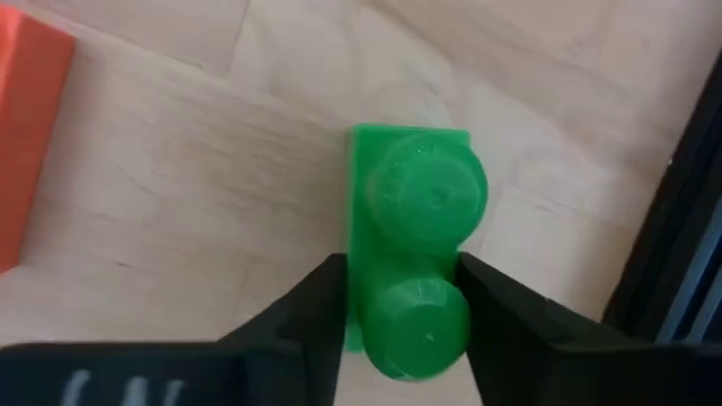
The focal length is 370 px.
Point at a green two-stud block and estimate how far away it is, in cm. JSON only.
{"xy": [412, 244], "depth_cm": 8.2}
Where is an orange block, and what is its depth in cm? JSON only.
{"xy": [27, 124], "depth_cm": 8.5}
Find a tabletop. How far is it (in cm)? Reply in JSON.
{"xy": [169, 169], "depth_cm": 10.1}
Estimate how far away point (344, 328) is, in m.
0.093
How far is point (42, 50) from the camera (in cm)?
8.2
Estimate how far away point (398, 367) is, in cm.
8.0
